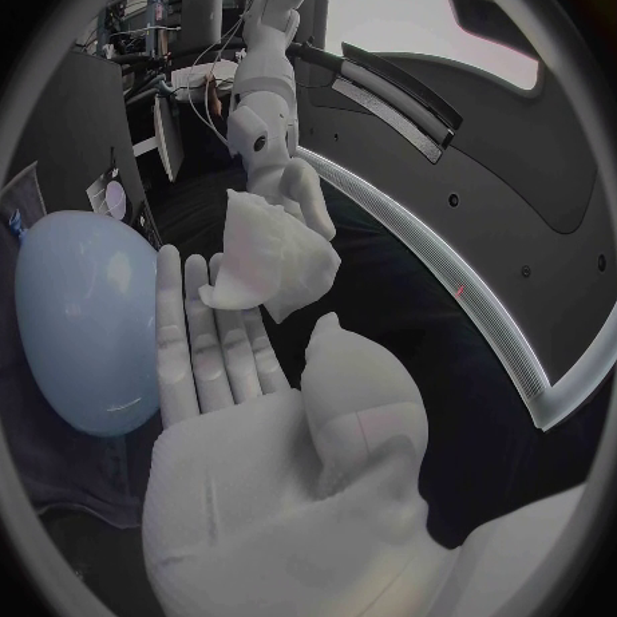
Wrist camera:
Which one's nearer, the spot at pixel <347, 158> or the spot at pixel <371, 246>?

the spot at pixel <371, 246>

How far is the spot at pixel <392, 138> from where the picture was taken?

1.11 meters

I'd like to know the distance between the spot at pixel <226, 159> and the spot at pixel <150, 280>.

2.55 meters

